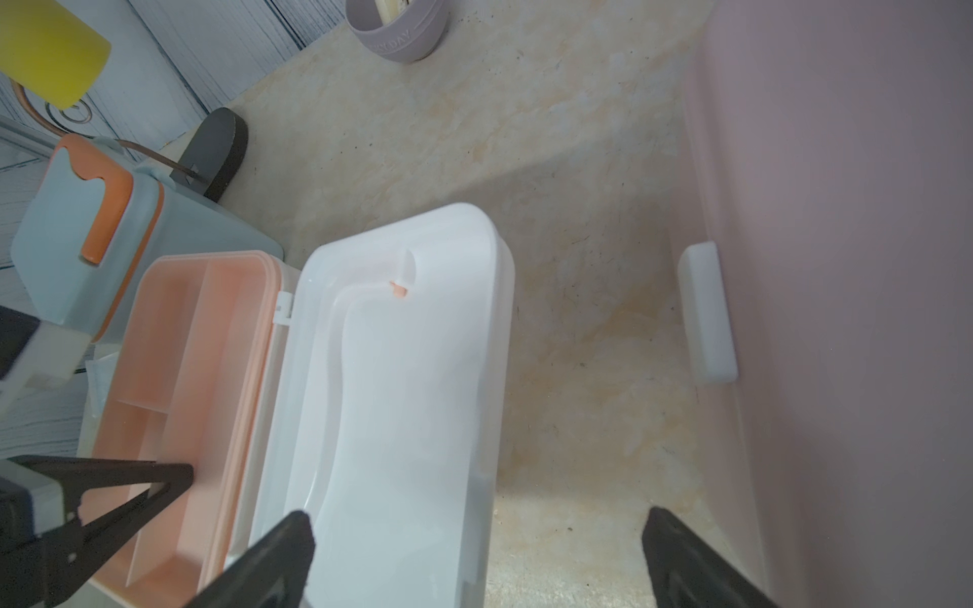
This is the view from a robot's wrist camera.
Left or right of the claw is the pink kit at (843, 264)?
right

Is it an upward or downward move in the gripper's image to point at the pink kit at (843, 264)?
up

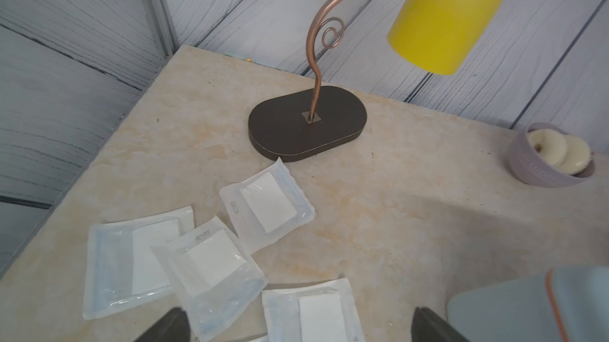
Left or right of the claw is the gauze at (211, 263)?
left

